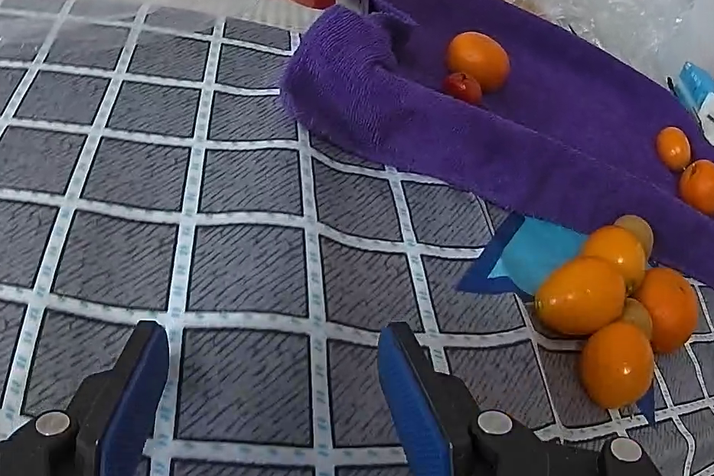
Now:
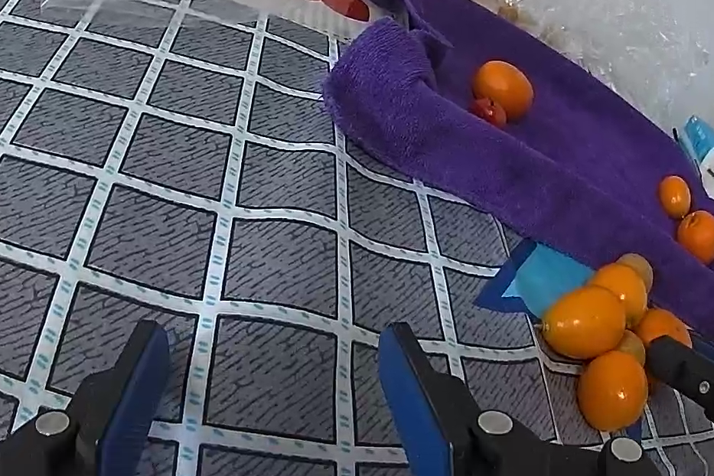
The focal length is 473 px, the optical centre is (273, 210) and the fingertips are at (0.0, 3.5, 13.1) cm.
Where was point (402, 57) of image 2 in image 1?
[358, 44]
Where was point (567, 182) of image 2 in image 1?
[549, 151]
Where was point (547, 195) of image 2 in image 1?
[528, 167]
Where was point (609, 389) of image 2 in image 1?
[612, 364]
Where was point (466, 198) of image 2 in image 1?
[444, 178]
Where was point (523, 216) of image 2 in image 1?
[505, 190]
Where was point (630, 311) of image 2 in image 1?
[630, 276]
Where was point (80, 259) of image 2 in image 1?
[46, 286]
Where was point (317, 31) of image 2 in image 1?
[278, 27]
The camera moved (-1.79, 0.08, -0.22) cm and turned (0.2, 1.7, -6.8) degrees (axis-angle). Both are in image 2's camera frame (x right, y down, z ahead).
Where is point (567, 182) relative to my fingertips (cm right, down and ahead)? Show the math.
In image 1: (549, 151)
Lens distortion: too large to triangulate
Depth by eye ~ 18.6 cm
Right of the camera ~ 13.5 cm
Down from the camera ~ -1.3 cm
From the fingertips = (right, down, depth) - fingertips = (13.5, -1.3, 18.6) - (0.0, 3.5, 13.1) = (13.5, -4.8, 5.5) cm
If I closed now, would that point be between the fingertips? no
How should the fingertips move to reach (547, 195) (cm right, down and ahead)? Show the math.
In image 1: (528, 167)
Lens distortion: too large to triangulate
Depth by eye ~ 18.9 cm
Right of the camera ~ 12.5 cm
Down from the camera ~ -0.7 cm
From the fingertips = (right, down, depth) - fingertips = (12.5, -0.7, 18.9) - (0.0, 3.5, 13.1) = (12.5, -4.2, 5.8) cm
If I closed now, would that point be between the fingertips? no
